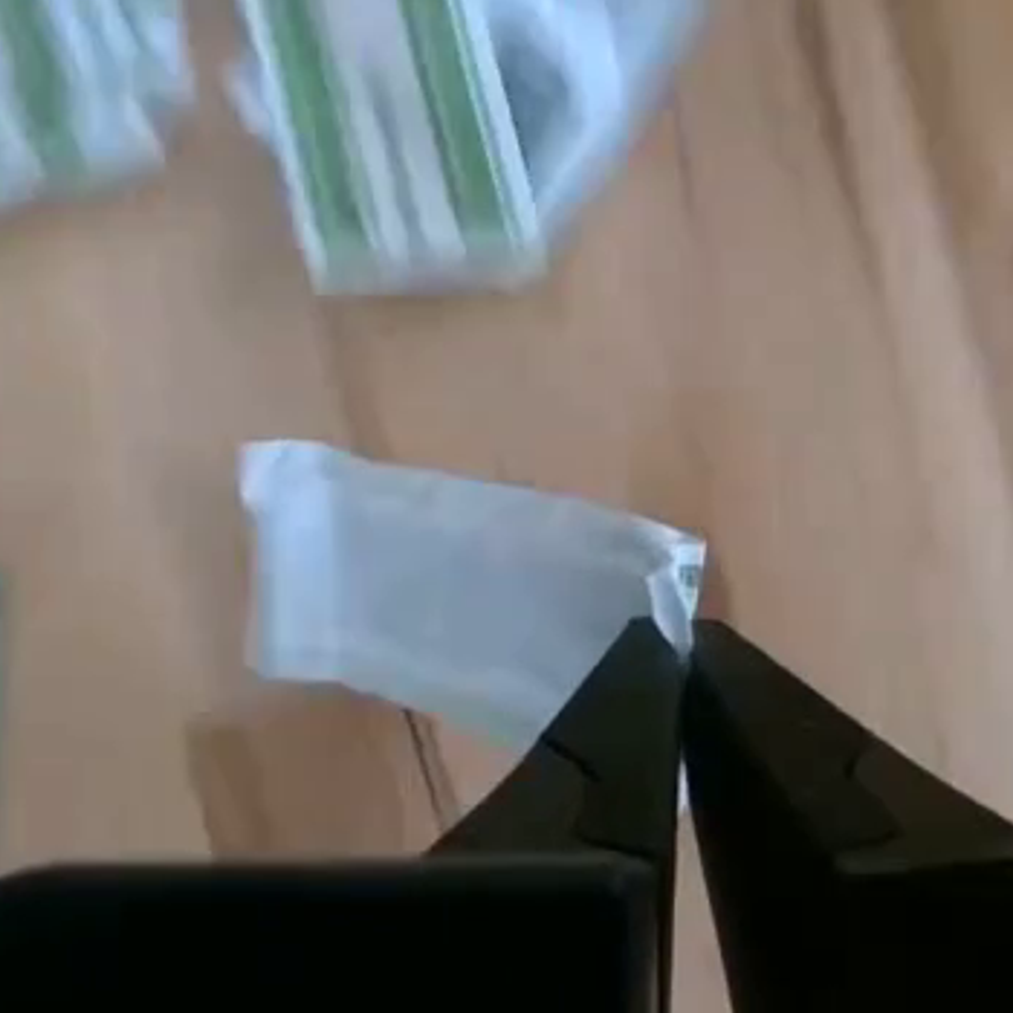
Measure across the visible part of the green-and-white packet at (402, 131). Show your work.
True size ≈ 5.7 cm
Endpoints: (256, 131), (635, 131)
Apparent size = 635 - 256 = 379 px
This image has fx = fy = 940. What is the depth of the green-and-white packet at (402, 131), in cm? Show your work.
Distance = focal length × true size / apparent size = 940 × 5.7 / 379 = 14.1 cm
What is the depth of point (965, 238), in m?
0.139
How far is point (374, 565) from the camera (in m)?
0.143
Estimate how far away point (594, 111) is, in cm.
14.1
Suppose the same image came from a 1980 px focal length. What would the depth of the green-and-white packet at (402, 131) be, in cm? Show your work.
Distance = focal length × true size / apparent size = 1980 × 5.7 / 379 = 29.8 cm
